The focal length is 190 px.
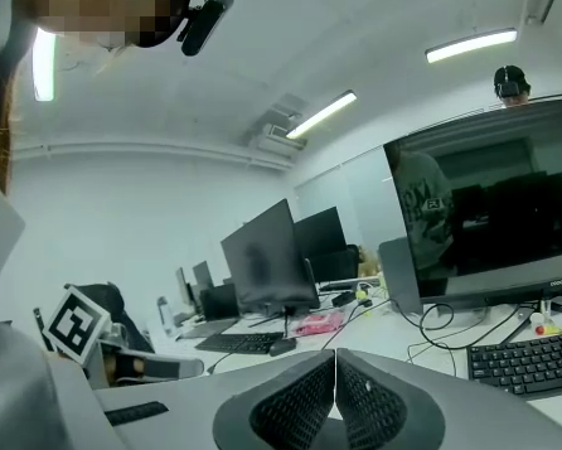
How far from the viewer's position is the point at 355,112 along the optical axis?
9.479ft

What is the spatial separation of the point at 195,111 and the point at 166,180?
1.11m

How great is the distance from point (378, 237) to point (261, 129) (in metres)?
2.88

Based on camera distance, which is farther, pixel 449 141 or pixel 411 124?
pixel 411 124

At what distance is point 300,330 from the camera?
0.60 meters

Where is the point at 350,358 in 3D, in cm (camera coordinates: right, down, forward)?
(3.2, 6.7, 7.7)

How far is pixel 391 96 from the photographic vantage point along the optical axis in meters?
2.43

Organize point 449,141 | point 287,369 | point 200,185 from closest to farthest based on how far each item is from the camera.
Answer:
1. point 287,369
2. point 449,141
3. point 200,185

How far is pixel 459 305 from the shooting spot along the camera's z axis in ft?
1.09

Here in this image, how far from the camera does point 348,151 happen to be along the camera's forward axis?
3.04 m

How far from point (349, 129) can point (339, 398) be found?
357.4 cm

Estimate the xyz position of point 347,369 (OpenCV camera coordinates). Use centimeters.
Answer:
(3.0, 7.2, 7.4)

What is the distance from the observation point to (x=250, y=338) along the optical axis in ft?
2.20

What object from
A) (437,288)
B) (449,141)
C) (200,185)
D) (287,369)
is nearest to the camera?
(287,369)

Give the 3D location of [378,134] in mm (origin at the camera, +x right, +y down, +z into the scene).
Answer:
(1425, -1481, 2639)

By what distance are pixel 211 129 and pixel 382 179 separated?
116.65 inches

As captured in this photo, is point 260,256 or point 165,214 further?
point 165,214

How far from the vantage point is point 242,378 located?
0.228ft

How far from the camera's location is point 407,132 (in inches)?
91.00

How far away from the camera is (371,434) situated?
0.153 ft

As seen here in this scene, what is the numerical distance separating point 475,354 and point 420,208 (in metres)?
0.30

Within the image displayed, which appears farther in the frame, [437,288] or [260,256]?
[260,256]

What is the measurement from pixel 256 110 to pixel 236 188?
135.8 centimetres
